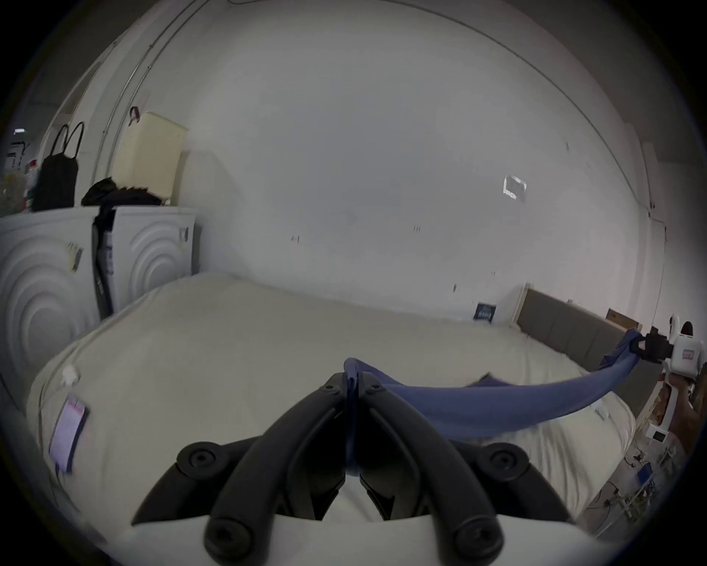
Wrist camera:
[request] Give the depth of point <276, 205> relative to the camera.
[reply] Measured from the camera, point <276, 205> is 41.5 inches away.
[request] Point <282, 352> is it farther from camera than point <513, 335>?
[reply] no
[request] How far back is point <377, 254> relative to point <176, 364>, as seen by the camera?
[reply] From the viewpoint, point <377, 254> is farther than point <176, 364> by approximately 31.8 inches.
